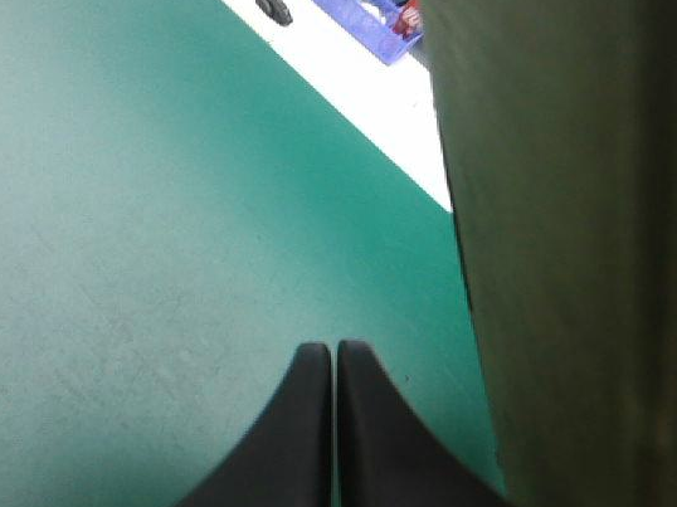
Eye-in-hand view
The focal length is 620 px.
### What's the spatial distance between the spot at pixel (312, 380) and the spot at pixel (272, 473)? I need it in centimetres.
Roughly 2.6 cm in a straight line.

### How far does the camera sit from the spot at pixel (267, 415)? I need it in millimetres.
Around 90 mm.

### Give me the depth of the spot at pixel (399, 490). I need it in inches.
Approximately 2.8 in.

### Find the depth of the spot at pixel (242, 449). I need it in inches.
The camera is 3.2 in from the spot at pixel (242, 449).

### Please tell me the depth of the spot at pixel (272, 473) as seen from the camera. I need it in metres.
It's about 0.075 m away.

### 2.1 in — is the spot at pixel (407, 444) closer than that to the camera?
No

